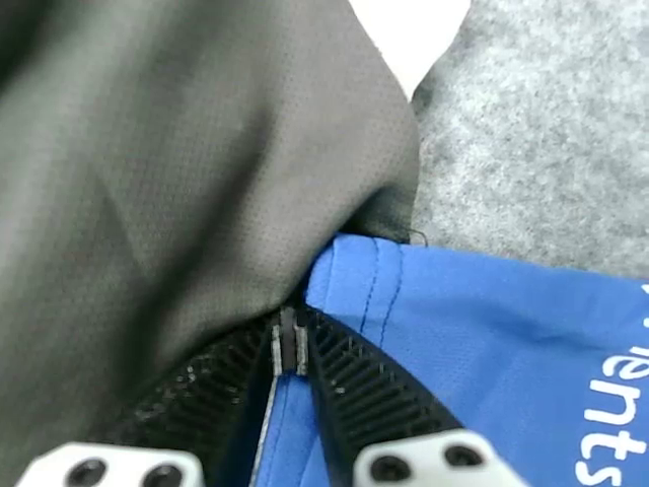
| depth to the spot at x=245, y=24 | 108 mm. |
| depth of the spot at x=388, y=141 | 110 mm. |
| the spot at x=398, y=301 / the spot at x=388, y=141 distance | 39 mm. |
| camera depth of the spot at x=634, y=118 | 127 mm. |
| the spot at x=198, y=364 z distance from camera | 99 mm. |
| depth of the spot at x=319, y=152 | 113 mm. |
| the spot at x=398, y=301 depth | 115 mm. |
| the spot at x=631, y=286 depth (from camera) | 116 mm. |
